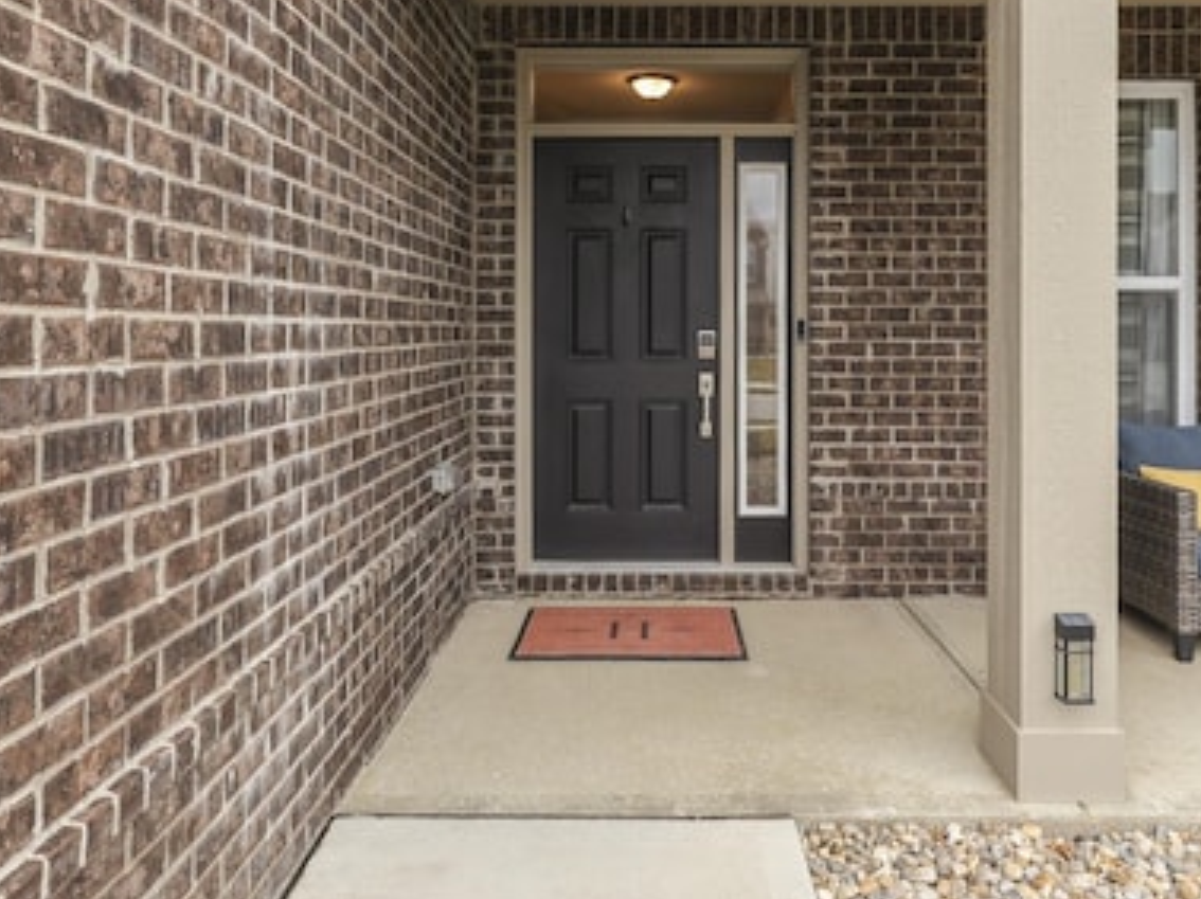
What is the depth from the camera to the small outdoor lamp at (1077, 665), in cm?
257.6
